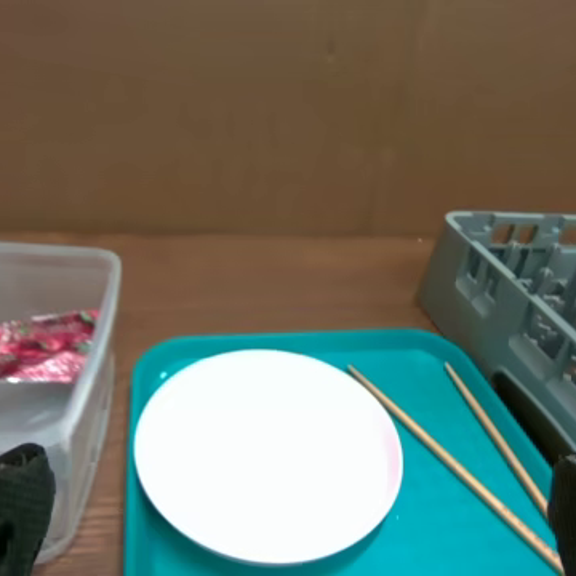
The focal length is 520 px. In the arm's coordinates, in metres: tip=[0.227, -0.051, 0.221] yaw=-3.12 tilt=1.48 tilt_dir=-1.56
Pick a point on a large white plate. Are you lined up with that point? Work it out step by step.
Large white plate: at (268, 447)
Spot straight below the gripper: below the image
Gap right in the image ≈ 0.009 m
Gap up in the image ≈ 0.201 m
Image right, in the arm's axes = (cos(yaw), sin(yaw)) = (cos(-3.12), sin(-3.12)) = (-1.000, -0.022)
Image up, in the arm's axes = (-sin(yaw), cos(yaw)) = (0.022, -1.000)
Move = gap right × image right + gap up × image up = 0.009 × (-1.000, -0.022) + 0.201 × (0.022, -1.000) = (-0.005, -0.201) m
Target = tip + move = (0.227, -0.051) + (-0.005, -0.201) = (0.222, -0.252) m
Distance to move = √((-0.005)² + (-0.201)²) = 0.201 m
Lined up (within 0.02 m)? 0.201 ≥ 0.02, so no
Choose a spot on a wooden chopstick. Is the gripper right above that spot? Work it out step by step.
Wooden chopstick: at (500, 509)
Spot straight below the gripper: below the image
Gap right in the image ≈ 0.176 m
Gap up in the image ≈ 0.166 m
Image right, in the arm's axes = (cos(yaw), sin(yaw)) = (cos(-3.12), sin(-3.12)) = (-1.000, -0.022)
Image up, in the arm's axes = (-sin(yaw), cos(yaw)) = (0.022, -1.000)
Move = gap right × image right + gap up × image up = 0.176 × (-1.000, -0.022) + 0.166 × (0.022, -1.000) = (-0.172, -0.170) m
Target = tip + move = (0.227, -0.051) + (-0.172, -0.170) = (0.055, -0.221) m
Distance to move = √((-0.172)² + (-0.170)²) = 0.242 m
Lined up (within 0.02 m)? 0.242 ≥ 0.02, so no
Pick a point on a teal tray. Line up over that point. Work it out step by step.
Teal tray: at (442, 535)
Spot straight below the gripper: below the image
Gap right in the image ≈ 0.131 m
Gap up in the image ≈ 0.145 m
Image right, in the arm's axes = (cos(yaw), sin(yaw)) = (cos(-3.12), sin(-3.12)) = (-1.000, -0.022)
Image up, in the arm's axes = (-sin(yaw), cos(yaw)) = (0.022, -1.000)
Move = gap right × image right + gap up × image up = 0.131 × (-1.000, -0.022) + 0.145 × (0.022, -1.000) = (-0.128, -0.148) m
Target = tip + move = (0.227, -0.051) + (-0.128, -0.148) = (0.099, -0.199) m
Distance to move = √((-0.128)² + (-0.148)²) = 0.196 m
Lined up to begin with (within 0.02 m)? 0.196 ≥ 0.02, so no
